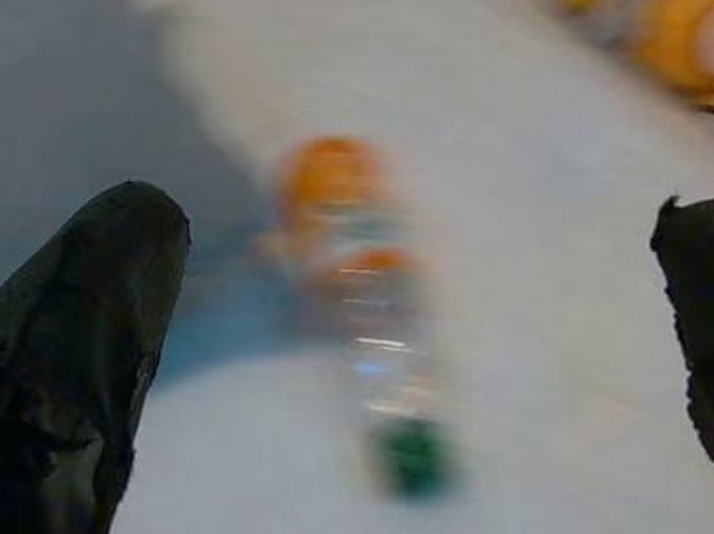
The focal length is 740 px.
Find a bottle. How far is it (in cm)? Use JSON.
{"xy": [353, 265], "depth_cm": 34.4}
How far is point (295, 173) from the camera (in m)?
0.39
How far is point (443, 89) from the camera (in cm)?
53.8
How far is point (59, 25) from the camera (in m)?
0.36
